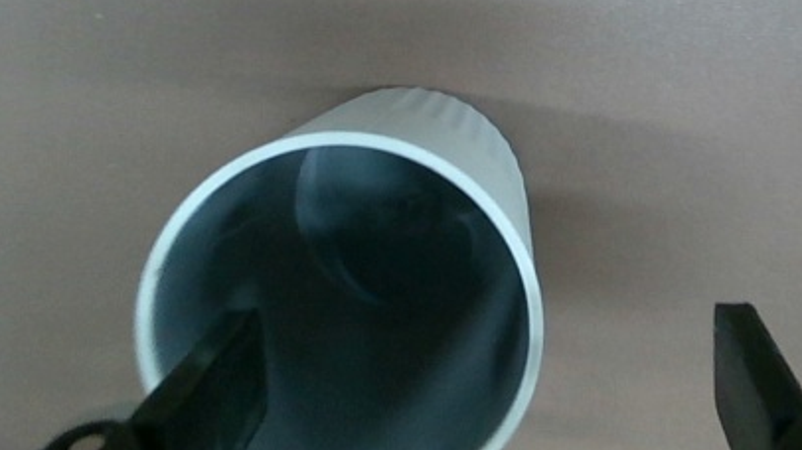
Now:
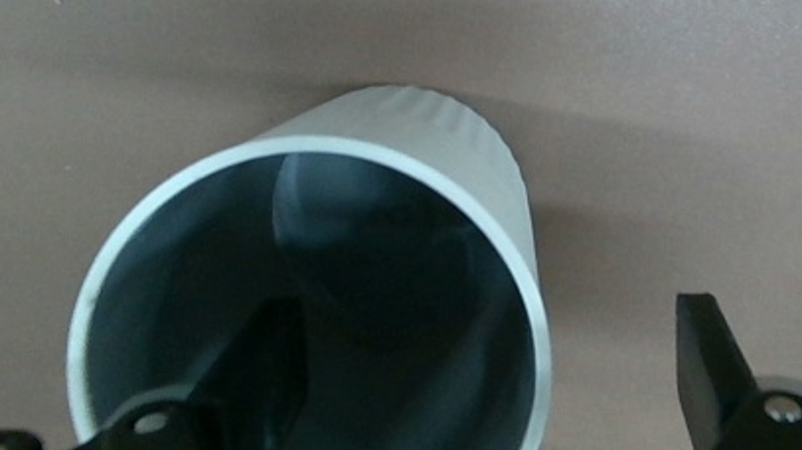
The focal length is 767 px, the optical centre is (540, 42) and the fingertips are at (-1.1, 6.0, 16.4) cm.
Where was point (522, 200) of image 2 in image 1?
[520, 189]
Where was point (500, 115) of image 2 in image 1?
[499, 113]
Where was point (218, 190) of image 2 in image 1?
[252, 182]
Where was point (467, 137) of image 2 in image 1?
[470, 132]
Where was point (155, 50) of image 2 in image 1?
[187, 58]
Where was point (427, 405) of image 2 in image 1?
[436, 368]
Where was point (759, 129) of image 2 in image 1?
[734, 122]
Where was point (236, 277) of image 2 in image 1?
[266, 257]
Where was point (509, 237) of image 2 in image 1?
[510, 222]
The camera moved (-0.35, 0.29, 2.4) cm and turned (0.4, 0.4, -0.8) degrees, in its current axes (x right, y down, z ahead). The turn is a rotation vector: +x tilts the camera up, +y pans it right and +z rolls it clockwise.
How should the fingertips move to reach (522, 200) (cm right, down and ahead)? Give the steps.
In image 1: (520, 189)
Lens distortion: small
Without the rotation = (520, 189) rotated by (-0.4, -0.4, 0.8) degrees = (513, 194)
Disparity in x = 513 - 522 = -9 px, too small to triangulate
Estimated depth: about 19.5 cm
Right of the camera = (x - centre x) * depth / focal length = (522 - 540) * 19.5 / 767 = -0.5 cm
Down from the camera = (y - centre y) * depth / focal length = (200 - 42) * 19.5 / 767 = 4.0 cm
Offset = (right, down, depth) - fingertips = (-0.5, 4.0, 19.5) - (-1.1, 6.0, 16.4) = (0.6, -2.0, 3.1) cm
Between the fingers? no
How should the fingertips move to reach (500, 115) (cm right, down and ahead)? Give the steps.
In image 1: (499, 113)
Lens distortion: small
Without the rotation = (499, 113) rotated by (-0.4, -0.4, 0.8) degrees = (493, 118)
Disparity in x = 493 - 500 = -7 px, too small to triangulate
Estimated depth: about 22.3 cm
Right of the camera = (x - centre x) * depth / focal length = (500 - 540) * 22.3 / 767 = -1.2 cm
Down from the camera = (y - centre y) * depth / focal length = (115 - 42) * 22.3 / 767 = 2.1 cm
Offset = (right, down, depth) - fingertips = (-1.2, 2.1, 22.3) - (-1.1, 6.0, 16.4) = (-0.1, -3.9, 5.9) cm
Between the fingers? no
